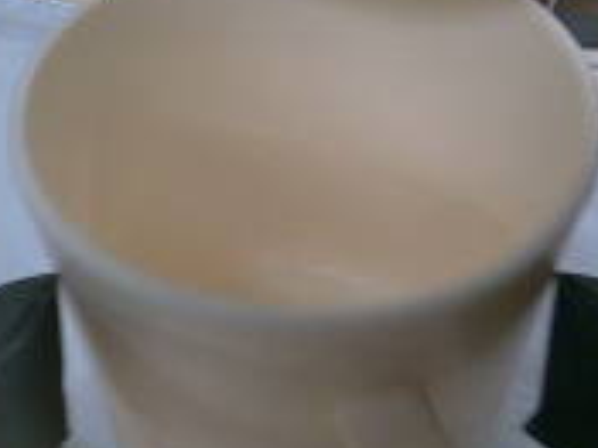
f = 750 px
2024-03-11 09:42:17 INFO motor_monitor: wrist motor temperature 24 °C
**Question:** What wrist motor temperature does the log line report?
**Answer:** 24 °C

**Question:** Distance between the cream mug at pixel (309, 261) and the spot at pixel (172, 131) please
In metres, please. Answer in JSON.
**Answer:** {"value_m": 0.049}

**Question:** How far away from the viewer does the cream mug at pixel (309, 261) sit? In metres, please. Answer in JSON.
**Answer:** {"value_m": 0.179}

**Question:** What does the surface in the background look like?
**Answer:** It looks like a plain, pale white or bluish surface.

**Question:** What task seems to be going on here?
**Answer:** The gripper seems to be reaching for or holding a mug, with a dark finger on each side of it.

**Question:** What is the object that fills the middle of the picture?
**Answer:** It is a cream-coloured mug or cup, seen from above its rim.

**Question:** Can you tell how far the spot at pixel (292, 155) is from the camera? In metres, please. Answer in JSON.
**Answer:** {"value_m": 0.166}

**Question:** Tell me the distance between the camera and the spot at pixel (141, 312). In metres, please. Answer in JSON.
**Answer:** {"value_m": 0.076}

